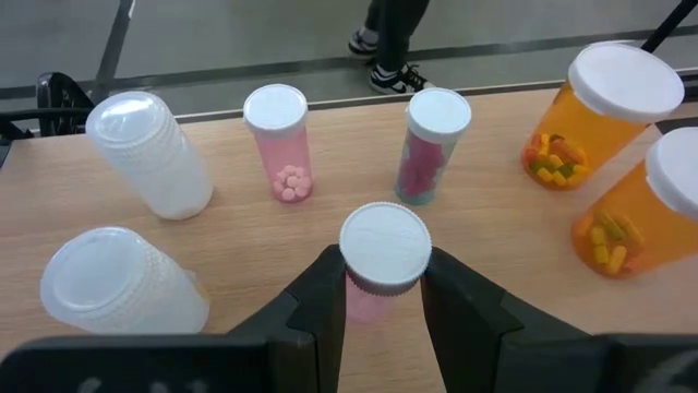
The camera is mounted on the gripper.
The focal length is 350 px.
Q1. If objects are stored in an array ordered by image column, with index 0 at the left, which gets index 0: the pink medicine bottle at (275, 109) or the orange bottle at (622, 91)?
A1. the pink medicine bottle

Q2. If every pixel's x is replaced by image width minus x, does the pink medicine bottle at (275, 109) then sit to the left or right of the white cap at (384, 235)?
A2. right

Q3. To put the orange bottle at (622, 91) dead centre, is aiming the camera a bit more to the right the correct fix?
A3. yes

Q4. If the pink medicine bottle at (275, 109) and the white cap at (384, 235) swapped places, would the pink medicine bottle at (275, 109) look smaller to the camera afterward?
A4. no

